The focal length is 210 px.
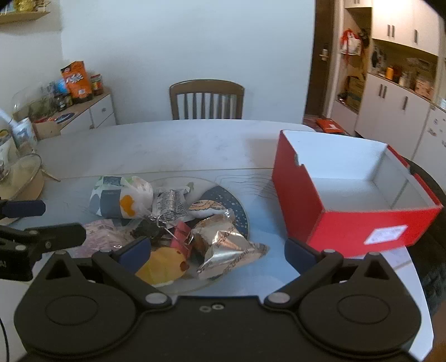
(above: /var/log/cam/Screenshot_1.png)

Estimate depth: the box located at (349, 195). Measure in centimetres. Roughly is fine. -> 38 centimeters
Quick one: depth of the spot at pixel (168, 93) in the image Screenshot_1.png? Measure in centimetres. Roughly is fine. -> 119 centimeters
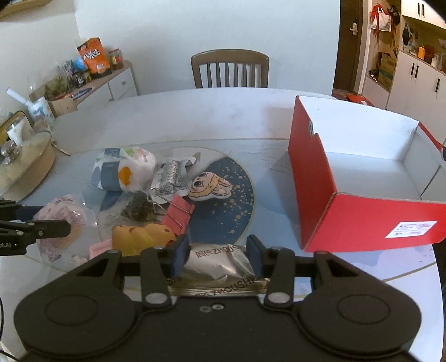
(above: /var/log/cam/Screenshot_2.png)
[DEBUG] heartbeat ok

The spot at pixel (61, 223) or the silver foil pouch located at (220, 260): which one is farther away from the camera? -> the spot at pixel (61, 223)
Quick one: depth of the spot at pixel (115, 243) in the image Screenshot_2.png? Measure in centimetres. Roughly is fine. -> 21 centimeters
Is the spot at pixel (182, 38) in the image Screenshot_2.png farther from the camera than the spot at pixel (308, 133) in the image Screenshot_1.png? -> yes
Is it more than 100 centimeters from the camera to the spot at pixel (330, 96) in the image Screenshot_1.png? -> yes
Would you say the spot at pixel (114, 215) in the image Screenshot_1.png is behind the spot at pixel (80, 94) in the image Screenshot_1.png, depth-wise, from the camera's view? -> no
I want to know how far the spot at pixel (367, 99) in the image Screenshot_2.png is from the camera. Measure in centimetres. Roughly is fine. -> 216 centimeters
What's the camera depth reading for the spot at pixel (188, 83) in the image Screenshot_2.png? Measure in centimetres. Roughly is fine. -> 119 centimeters
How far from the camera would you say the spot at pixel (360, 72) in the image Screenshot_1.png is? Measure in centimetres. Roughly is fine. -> 201 centimeters
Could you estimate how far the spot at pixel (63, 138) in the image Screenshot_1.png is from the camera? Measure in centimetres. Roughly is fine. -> 63 centimeters
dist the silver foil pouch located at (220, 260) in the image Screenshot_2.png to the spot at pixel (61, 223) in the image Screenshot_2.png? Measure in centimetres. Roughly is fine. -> 16 centimeters
